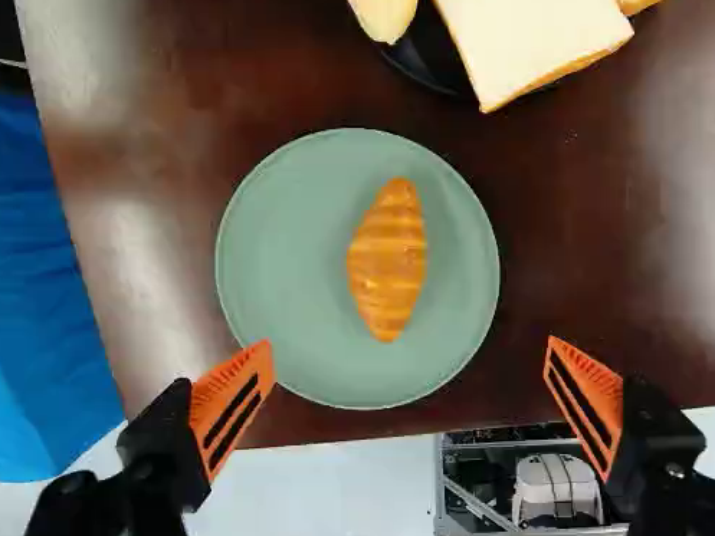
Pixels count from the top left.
Operator: depth check: the green plate near (278,301) vs the dark plate near (420,65), which is farther
Robot: The green plate
Operator: how about pixel (612,224), is it farther than 410 mm from the camera
Robot: Nope
Operator: camera to pixel (217,377) longer than camera to the white-faced slice near (528,5)?
Robot: Nope
Operator: Camera-wise, the croissant near (387,262) or pixel (92,461), which is closer?
Robot: The croissant near (387,262)
